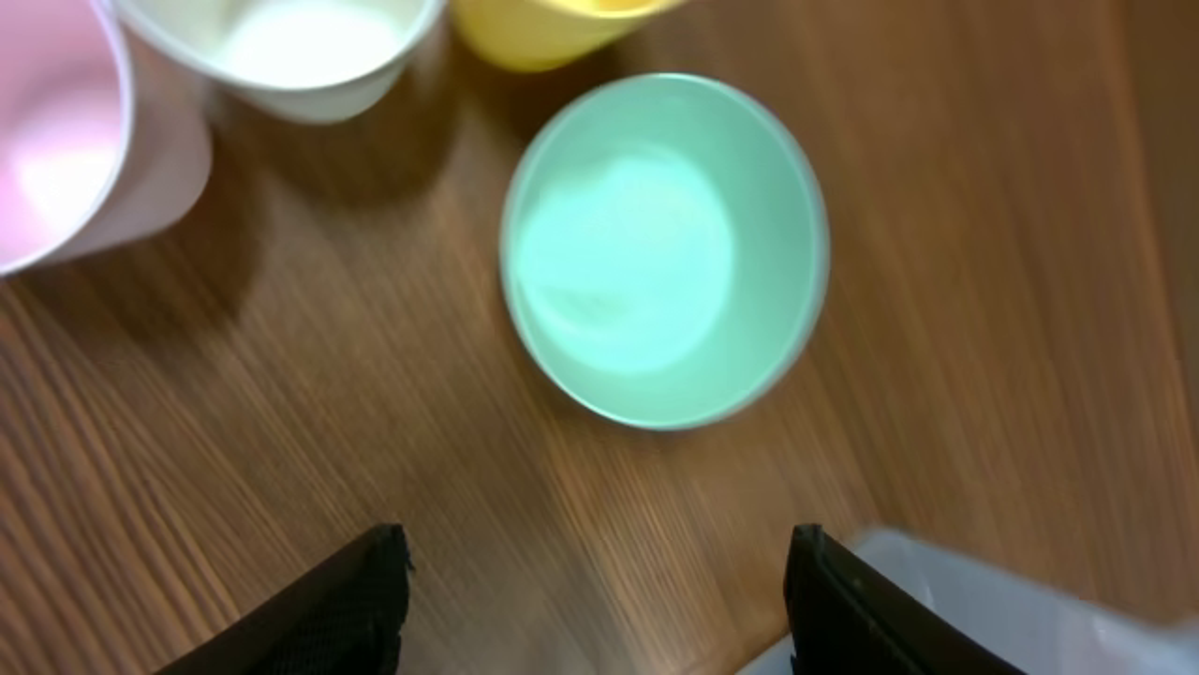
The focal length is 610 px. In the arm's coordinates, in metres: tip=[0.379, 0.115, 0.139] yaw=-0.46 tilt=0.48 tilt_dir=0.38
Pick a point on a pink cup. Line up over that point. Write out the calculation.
Pink cup: at (118, 162)
Spot straight below the gripper: (470, 386)
Offset right in the image ≈ -0.079 m
Offset up in the image ≈ 0.065 m
Image right, in the arm's axes = (cos(yaw), sin(yaw)) = (cos(-0.46), sin(-0.46)) = (0.896, -0.444)
Image up, in the arm's axes = (-sin(yaw), cos(yaw)) = (0.444, 0.896)
Move = offset right × image right + offset up × image up = -0.079 × (0.896, -0.444) + 0.065 × (0.444, 0.896) = (-0.042, 0.093) m
Target = tip + move = (0.379, 0.115) + (-0.042, 0.093) = (0.337, 0.208) m
Length of the move = √((-0.042)² + 0.093²) = 0.102 m
Lined up before moving (within 0.02 m)? 0.102 ≥ 0.02, so no
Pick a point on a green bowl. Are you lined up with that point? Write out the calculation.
Green bowl: at (664, 246)
Spot straight below the gripper: (470, 386)
Offset right in the image ≈ 0.081 m
Offset up in the image ≈ 0.056 m
Image right, in the arm's axes = (cos(yaw), sin(yaw)) = (cos(-0.46), sin(-0.46)) = (0.896, -0.444)
Image up, in the arm's axes = (-sin(yaw), cos(yaw)) = (0.444, 0.896)
Move = offset right × image right + offset up × image up = 0.081 × (0.896, -0.444) + 0.056 × (0.444, 0.896) = (0.097, 0.014) m
Target = tip + move = (0.379, 0.115) + (0.097, 0.014) = (0.476, 0.129) m
Length of the move = √(0.097² + 0.014²) = 0.098 m
Lined up (within 0.02 m)? 0.098 ≥ 0.02, so no
